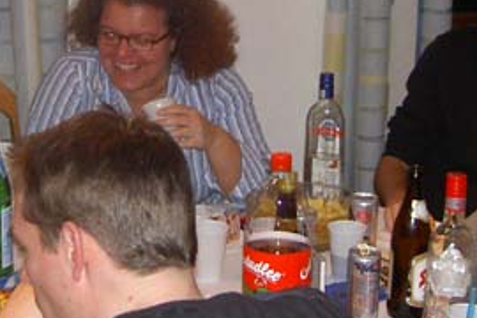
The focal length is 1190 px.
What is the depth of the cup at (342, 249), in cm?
217.7
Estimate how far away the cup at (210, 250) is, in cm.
215.8
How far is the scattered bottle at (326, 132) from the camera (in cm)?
245.4
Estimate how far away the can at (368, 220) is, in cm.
225.3
